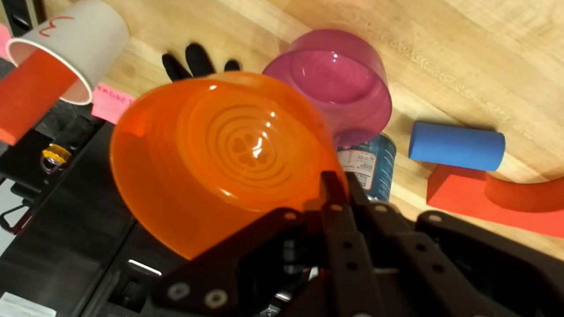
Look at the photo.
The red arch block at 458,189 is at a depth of 13.5 inches.
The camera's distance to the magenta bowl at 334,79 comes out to 12.5 inches.
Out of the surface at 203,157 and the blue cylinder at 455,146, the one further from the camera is the blue cylinder at 455,146.
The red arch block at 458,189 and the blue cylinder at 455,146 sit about 2.6 inches from each other.
